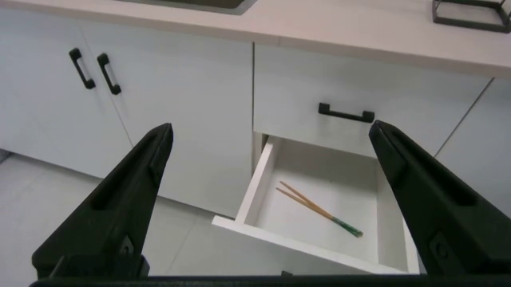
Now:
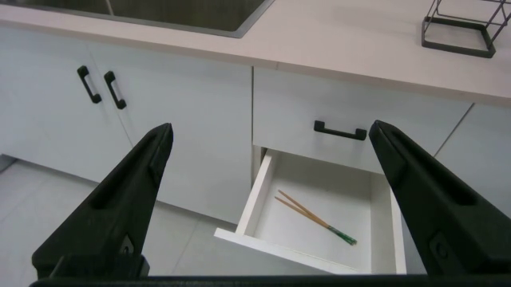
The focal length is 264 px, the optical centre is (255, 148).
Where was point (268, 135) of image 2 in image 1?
[270, 120]
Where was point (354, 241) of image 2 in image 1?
[360, 233]
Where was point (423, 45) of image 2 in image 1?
[435, 21]
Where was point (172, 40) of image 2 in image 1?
[168, 16]
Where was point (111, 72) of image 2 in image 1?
[104, 55]
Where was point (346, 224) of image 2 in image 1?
[352, 215]
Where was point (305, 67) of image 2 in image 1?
[309, 41]
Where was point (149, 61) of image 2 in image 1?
[144, 41]
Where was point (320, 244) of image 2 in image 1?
[324, 236]
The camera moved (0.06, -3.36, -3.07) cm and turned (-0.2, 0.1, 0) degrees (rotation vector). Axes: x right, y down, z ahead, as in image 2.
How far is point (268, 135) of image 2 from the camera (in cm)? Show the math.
Match in image 1: (270, 120)
Lens distortion: small
Without the rotation = (270, 120) rotated by (0.2, -0.1, 0) degrees = (270, 119)
Parallax in y = 119 - 135 = -16 px
Pixels from centre = 119 - 148 = -29 px
Depth = (focal length * move down - pixels from centre * move ahead) / parallax = (264 * (-3.36) - (-29) * (-3.07)) / (-16) = (-887.04 - 89.03) / (-16) = -976.07 / (-16) = 61.0 cm
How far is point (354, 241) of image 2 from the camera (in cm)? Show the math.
Match in image 1: (360, 233)
Lens distortion: small
Without the rotation = (360, 233) rotated by (0.2, -0.1, 0) degrees = (359, 232)
Parallax in y = 232 - 241 = -9 px, too small to triangulate
Depth ≈ 65.5 cm
